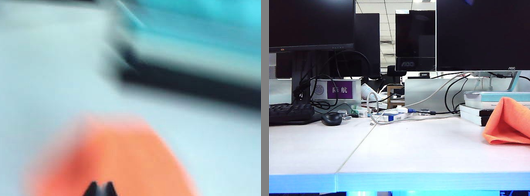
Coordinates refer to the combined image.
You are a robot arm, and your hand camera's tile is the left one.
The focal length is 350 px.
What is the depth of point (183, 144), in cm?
53.2
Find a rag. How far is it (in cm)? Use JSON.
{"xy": [129, 167], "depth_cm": 46.8}
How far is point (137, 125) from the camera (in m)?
0.55
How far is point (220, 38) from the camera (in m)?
0.56
